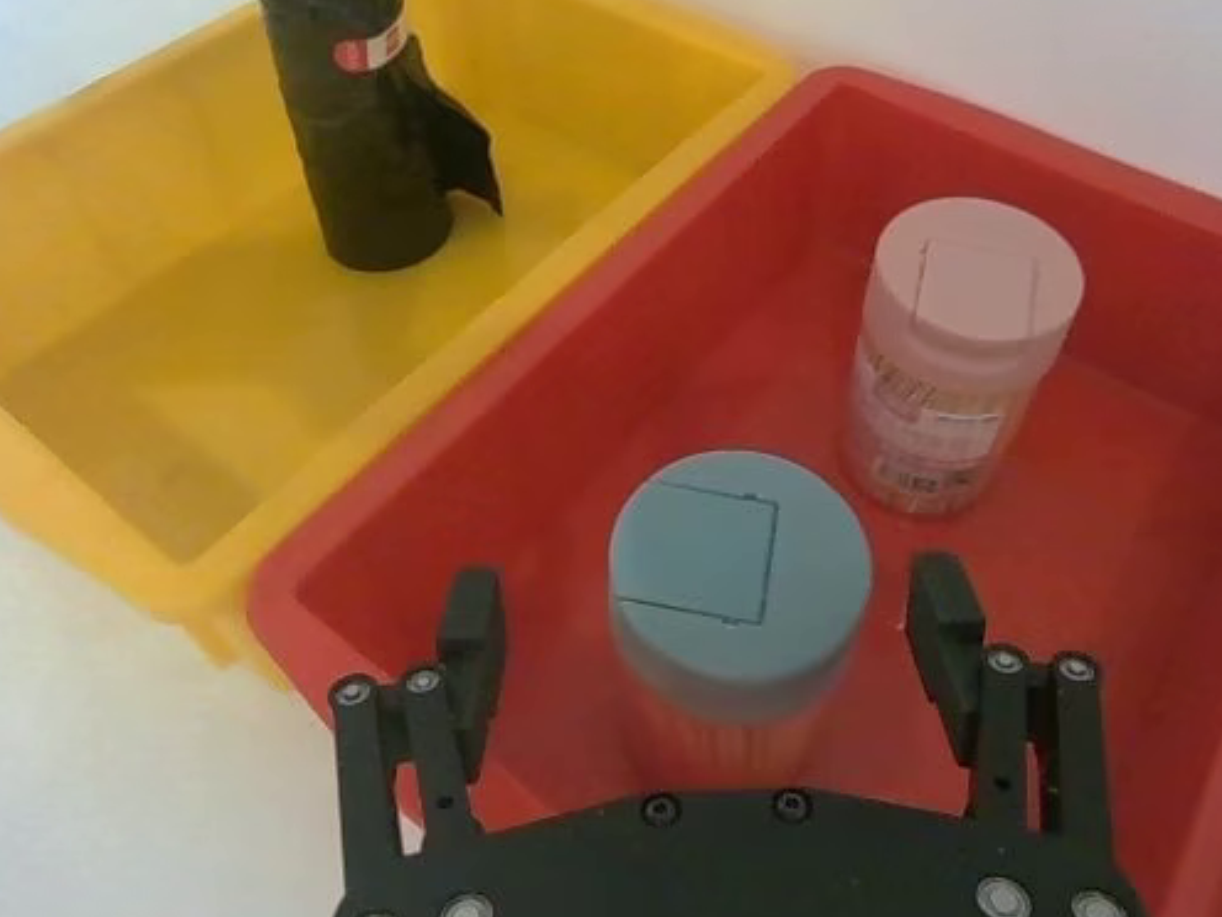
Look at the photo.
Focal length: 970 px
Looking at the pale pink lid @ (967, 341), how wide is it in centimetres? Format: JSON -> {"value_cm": 4.7}
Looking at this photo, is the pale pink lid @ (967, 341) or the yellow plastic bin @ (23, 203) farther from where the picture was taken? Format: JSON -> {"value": "yellow plastic bin"}
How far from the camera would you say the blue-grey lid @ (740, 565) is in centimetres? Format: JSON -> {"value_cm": 17.9}
